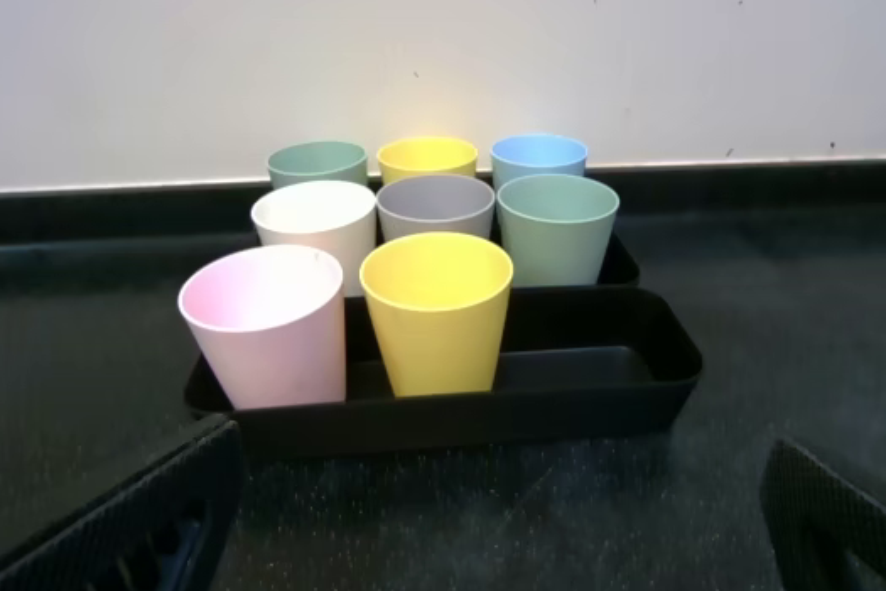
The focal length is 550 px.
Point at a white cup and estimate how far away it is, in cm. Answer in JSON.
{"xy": [319, 213], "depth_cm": 37.2}
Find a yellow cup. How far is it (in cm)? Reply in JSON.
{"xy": [436, 276], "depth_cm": 30.2}
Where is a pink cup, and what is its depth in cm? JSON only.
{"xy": [262, 298], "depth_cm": 28.8}
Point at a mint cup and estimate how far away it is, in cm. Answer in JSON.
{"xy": [556, 206], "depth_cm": 37.5}
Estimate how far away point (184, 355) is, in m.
0.348
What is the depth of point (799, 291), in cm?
41.4
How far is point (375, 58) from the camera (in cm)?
42.3
